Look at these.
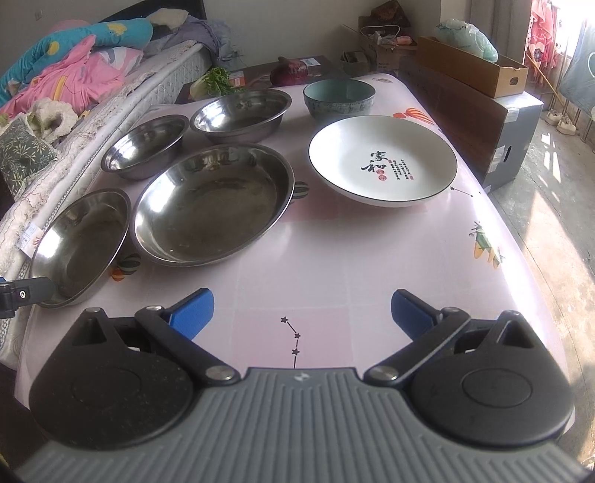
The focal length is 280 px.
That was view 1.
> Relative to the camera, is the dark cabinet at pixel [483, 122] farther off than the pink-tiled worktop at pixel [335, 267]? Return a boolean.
True
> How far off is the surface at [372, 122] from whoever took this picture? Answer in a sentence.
The estimated depth of the surface at [372, 122] from the camera is 0.382m.
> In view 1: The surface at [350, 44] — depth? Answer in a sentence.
The camera is separated from the surface at [350, 44] by 1.629m.
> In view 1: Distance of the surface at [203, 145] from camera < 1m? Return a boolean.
True
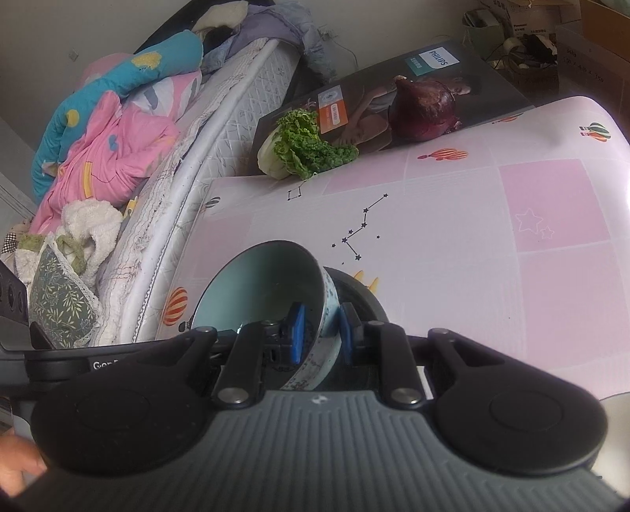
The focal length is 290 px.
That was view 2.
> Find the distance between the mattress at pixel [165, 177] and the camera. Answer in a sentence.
The mattress at pixel [165, 177] is at a depth of 0.577m.
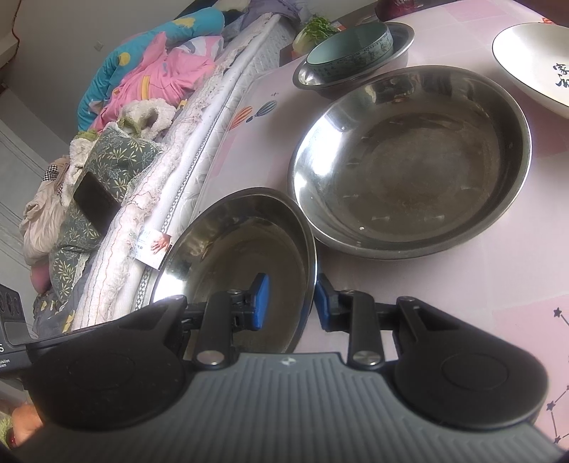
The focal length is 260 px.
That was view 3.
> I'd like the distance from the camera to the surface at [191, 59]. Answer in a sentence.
The surface at [191, 59] sits 0.835m from the camera.
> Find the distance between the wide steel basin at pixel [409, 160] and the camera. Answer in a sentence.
The wide steel basin at pixel [409, 160] is at a depth of 0.204m.
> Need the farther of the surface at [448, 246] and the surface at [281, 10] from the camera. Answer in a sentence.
Out of the surface at [448, 246] and the surface at [281, 10], the one further from the camera is the surface at [281, 10].
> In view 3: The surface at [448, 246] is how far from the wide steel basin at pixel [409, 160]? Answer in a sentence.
Between the wide steel basin at pixel [409, 160] and the surface at [448, 246], the distance is 0.107m.
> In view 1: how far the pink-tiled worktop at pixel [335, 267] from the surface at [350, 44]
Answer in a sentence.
Between the pink-tiled worktop at pixel [335, 267] and the surface at [350, 44], the distance is 1.929m.
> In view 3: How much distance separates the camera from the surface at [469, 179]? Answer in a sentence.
The distance from the camera to the surface at [469, 179] is 0.161m.
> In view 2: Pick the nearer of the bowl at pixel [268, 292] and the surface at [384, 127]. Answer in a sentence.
Of the bowl at pixel [268, 292] and the surface at [384, 127], nearest the camera position is the bowl at pixel [268, 292].
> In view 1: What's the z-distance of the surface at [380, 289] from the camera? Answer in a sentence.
The distance from the camera to the surface at [380, 289] comes out to 0.242m.
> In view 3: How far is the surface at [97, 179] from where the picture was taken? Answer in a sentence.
As far as I can tell, the surface at [97, 179] is 0.485m from the camera.
